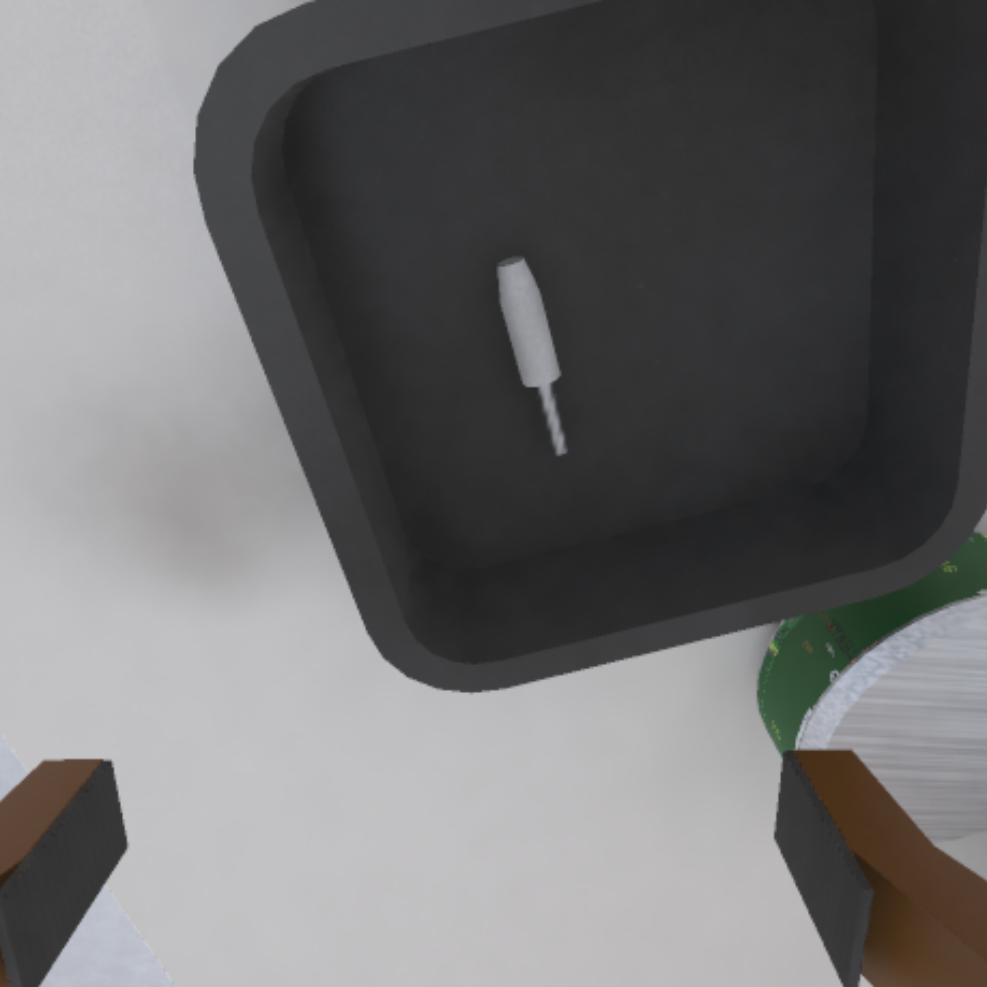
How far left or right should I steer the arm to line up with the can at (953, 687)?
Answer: right 4.5 inches
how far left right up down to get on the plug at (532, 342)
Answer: right 0.6 inches; up 2.7 inches
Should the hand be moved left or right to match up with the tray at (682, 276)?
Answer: right
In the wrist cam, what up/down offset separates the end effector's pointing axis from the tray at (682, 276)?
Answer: up 3.2 inches
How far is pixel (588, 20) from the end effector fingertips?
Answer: 5.3 inches
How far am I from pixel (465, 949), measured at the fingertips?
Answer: 6.9 inches
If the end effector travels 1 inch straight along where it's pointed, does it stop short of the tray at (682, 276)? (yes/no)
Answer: yes
